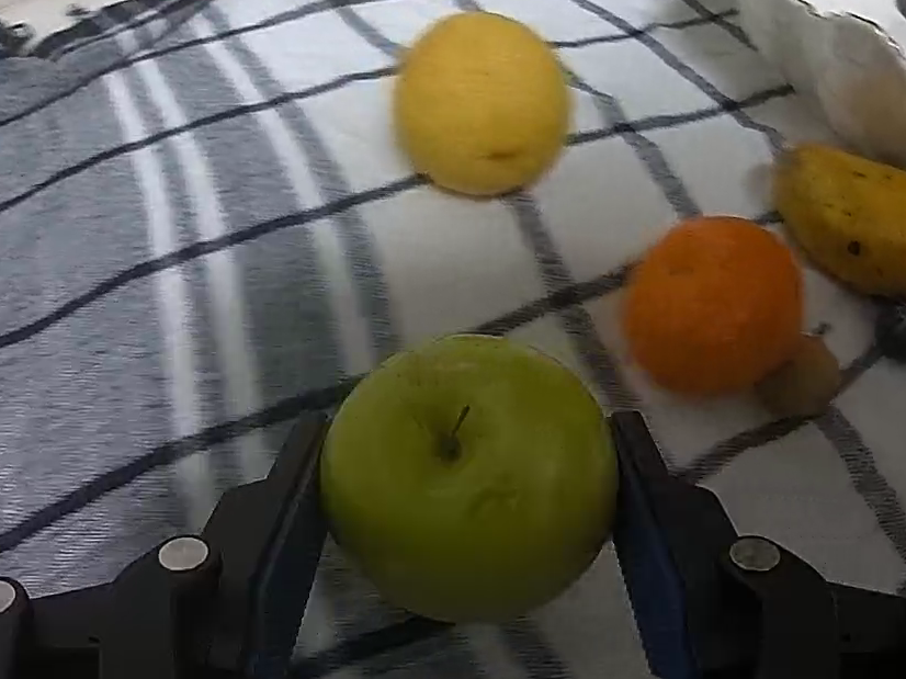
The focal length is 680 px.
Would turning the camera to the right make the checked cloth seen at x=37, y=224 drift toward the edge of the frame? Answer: yes
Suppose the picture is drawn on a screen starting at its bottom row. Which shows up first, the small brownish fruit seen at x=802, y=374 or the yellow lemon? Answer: the small brownish fruit
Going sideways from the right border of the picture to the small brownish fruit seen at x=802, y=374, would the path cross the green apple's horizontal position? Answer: no
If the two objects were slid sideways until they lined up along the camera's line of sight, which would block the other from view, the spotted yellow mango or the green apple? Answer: the green apple
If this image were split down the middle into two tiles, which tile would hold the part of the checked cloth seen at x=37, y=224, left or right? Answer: left
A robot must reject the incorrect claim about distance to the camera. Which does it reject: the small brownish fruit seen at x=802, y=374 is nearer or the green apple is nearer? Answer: the small brownish fruit is nearer
